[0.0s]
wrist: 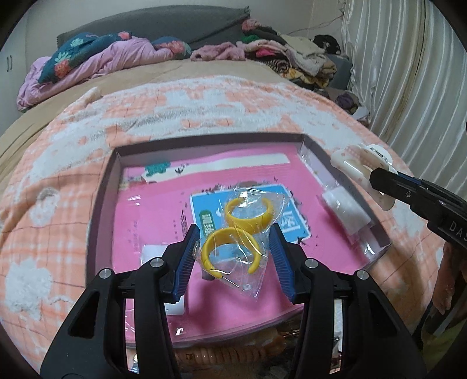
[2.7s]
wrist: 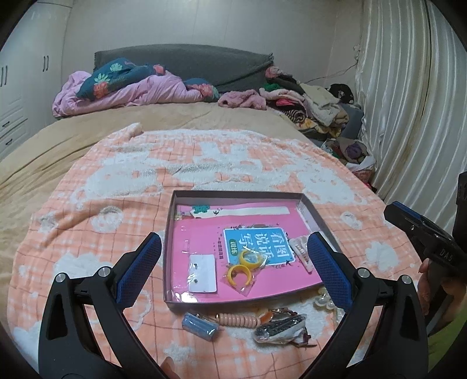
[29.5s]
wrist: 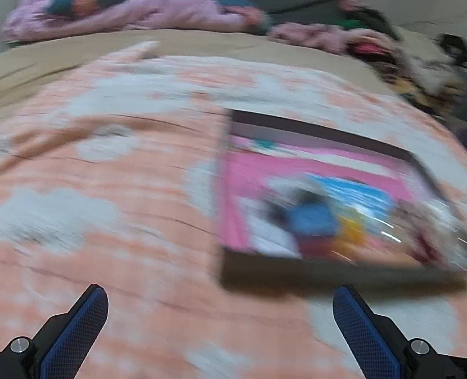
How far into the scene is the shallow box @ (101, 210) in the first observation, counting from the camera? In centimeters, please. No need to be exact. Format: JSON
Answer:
{"estimate_cm": 15}
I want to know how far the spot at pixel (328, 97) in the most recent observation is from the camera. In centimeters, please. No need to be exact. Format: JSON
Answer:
{"estimate_cm": 63}
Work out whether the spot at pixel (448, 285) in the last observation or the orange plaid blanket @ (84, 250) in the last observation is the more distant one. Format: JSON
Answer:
{"estimate": "spot at pixel (448, 285) in the last observation"}
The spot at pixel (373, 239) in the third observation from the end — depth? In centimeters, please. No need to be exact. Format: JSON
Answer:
{"estimate_cm": 17}
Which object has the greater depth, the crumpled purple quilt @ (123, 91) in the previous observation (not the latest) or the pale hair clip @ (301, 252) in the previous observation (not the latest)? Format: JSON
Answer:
{"estimate": "crumpled purple quilt"}
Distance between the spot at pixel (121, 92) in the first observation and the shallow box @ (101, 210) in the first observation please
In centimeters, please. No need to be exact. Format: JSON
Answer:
{"estimate_cm": 55}
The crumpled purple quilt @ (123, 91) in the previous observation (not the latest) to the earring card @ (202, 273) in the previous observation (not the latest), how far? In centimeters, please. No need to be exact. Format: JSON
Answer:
{"estimate_cm": 143}
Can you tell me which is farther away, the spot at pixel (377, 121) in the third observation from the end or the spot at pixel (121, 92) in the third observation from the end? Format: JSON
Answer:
{"estimate": "spot at pixel (377, 121) in the third observation from the end"}
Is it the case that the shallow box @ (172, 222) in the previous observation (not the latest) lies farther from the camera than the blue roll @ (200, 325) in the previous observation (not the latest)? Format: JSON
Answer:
{"estimate": true}
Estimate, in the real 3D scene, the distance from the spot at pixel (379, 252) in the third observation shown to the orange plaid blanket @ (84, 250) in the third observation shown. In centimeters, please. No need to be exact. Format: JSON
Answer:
{"estimate_cm": 27}
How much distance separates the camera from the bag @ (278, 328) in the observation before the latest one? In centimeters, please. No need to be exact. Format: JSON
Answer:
{"estimate_cm": 17}
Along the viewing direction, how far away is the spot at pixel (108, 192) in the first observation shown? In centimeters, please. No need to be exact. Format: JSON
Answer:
{"estimate_cm": 17}
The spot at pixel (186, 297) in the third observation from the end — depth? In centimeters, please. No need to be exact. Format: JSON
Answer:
{"estimate_cm": 13}
